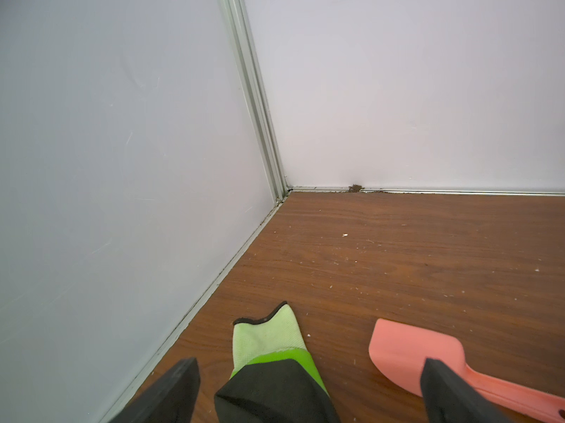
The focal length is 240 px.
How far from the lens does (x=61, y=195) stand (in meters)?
0.269

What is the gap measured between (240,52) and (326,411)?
52.3cm

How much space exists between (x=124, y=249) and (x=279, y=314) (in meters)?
0.214

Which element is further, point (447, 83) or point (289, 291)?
point (447, 83)

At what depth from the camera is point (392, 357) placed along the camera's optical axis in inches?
7.59

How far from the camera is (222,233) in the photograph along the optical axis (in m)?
0.470

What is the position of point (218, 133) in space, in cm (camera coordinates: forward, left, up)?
(44.7, 11.1, 12.8)

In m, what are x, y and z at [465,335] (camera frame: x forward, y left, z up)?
(0.218, -0.187, -0.118)

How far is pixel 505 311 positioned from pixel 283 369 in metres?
0.242

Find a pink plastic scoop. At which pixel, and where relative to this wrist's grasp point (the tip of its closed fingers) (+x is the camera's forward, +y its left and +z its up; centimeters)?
(405, 348), offset (10.3, -10.0, -5.7)

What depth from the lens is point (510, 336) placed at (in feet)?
0.676

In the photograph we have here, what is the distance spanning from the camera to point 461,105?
0.383 metres

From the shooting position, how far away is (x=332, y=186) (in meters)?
0.570

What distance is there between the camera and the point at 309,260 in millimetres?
365

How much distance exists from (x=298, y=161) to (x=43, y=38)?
0.425 meters

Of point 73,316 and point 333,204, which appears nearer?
point 73,316

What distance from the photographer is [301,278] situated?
1.111 feet

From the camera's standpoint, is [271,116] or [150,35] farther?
[271,116]
